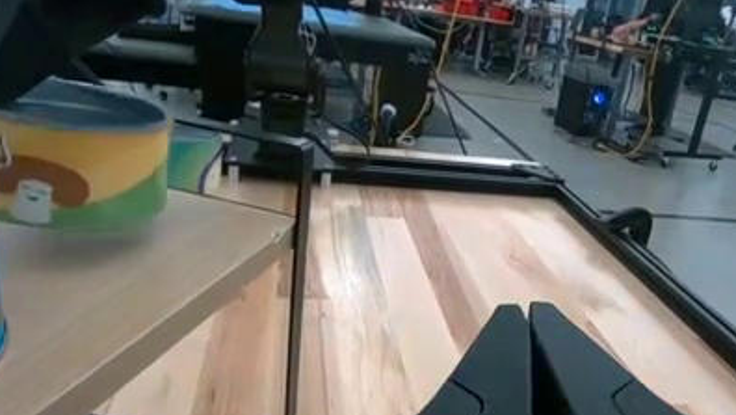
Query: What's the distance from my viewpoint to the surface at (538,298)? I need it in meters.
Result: Approximately 0.536 meters
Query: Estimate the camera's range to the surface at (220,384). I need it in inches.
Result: Approximately 15.3 inches
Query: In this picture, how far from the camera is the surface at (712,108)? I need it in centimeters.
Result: Approximately 515.6 centimeters
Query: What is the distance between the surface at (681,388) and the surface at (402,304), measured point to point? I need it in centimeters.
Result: Approximately 22.9 centimeters
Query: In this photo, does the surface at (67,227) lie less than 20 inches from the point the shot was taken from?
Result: Yep
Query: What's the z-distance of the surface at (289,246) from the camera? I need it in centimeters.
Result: Approximately 26.5 centimeters
